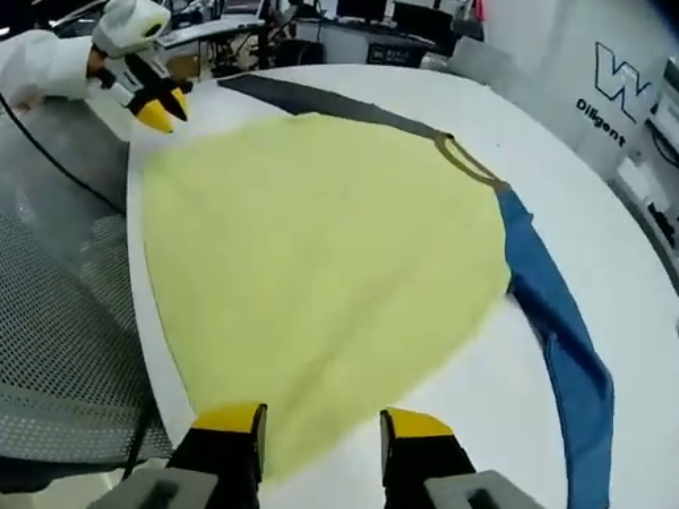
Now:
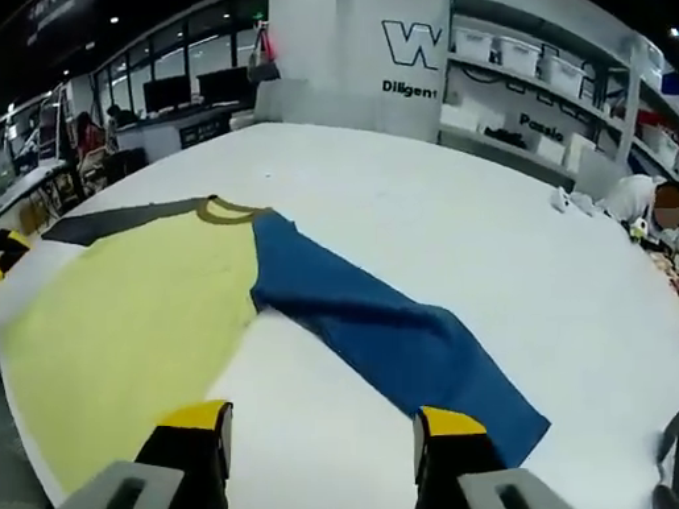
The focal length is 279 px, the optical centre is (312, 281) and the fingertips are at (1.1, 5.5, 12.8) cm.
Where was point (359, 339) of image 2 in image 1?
[562, 365]
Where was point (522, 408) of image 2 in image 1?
[604, 486]
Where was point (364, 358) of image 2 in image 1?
[562, 386]
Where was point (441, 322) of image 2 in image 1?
[605, 381]
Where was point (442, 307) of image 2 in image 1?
[609, 370]
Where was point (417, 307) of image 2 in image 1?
[596, 358]
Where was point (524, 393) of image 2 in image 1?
[611, 475]
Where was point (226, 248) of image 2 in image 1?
[470, 202]
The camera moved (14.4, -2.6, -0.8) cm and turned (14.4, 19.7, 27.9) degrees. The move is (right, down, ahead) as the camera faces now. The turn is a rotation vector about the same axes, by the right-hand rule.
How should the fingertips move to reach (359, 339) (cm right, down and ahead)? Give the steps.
Match in image 1: (562, 365)
Lens distortion: too large to triangulate
Depth: about 23.4 cm
Right of the camera = (x - centre x) * depth / focal length = (359 - 312) * 23.4 / 279 = 3.9 cm
Down from the camera = (y - centre y) * depth / focal length = (339 - 281) * 23.4 / 279 = 4.9 cm
From the fingertips = (right, down, depth) - fingertips = (3.9, 4.9, 23.4) - (1.1, 5.5, 12.8) = (2.8, -0.6, 10.6) cm
If I closed now, would that point be between the fingertips? no
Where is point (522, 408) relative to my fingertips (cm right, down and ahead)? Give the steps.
Match in image 1: (604, 486)
Lens distortion: too large to triangulate
Depth: about 16.9 cm
Right of the camera: about 18.0 cm
Down from the camera: about 10.9 cm
From the fingertips = (right, down, depth) - fingertips = (18.0, 10.9, 16.9) - (1.1, 5.5, 12.8) = (16.9, 5.4, 4.1) cm
If I closed now, would that point be between the fingertips? no
